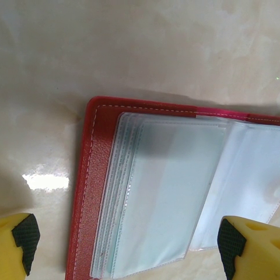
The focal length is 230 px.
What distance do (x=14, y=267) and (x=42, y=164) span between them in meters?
0.04

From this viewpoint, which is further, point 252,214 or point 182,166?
point 252,214

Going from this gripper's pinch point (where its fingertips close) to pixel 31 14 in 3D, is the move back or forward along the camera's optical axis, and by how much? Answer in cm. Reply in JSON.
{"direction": "back", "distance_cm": 2.0}

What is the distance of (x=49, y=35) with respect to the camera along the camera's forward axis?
7.8 cm

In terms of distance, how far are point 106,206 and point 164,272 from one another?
9.8 cm

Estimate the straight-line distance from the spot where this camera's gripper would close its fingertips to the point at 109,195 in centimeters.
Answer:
1.9

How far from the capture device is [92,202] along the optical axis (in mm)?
107

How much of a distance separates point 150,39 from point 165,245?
11.2 cm

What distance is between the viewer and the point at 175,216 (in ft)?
0.43

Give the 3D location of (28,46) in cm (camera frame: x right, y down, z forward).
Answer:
(-3.8, -3.2, 7.7)

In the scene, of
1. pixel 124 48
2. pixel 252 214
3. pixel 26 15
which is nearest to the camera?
pixel 26 15

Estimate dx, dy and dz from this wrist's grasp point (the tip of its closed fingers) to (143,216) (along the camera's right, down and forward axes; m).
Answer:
(0.007, 0.004, 0.025)

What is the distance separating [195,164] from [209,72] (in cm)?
4.8

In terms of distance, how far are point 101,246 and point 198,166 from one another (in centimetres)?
6.6

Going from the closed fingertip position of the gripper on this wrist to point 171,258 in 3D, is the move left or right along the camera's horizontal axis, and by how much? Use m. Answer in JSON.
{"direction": "right", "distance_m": 0.025}

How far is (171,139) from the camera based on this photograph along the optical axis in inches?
4.25

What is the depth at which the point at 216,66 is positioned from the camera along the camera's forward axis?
4.78 inches

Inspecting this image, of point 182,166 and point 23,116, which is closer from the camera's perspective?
point 23,116

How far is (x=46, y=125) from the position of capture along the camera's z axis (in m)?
0.09

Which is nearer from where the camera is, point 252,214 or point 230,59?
point 230,59

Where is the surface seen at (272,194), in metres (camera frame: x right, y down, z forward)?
(0.091, 0.037, 0.162)

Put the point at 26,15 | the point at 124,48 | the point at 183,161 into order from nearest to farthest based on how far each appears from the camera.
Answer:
the point at 26,15 → the point at 124,48 → the point at 183,161

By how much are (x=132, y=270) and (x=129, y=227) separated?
32 millimetres

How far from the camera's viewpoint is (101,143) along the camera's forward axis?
3.83 inches

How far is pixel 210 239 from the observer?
0.16 m

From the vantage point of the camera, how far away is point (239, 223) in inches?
3.28

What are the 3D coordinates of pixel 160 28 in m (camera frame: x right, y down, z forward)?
(0.009, -0.047, 0.098)
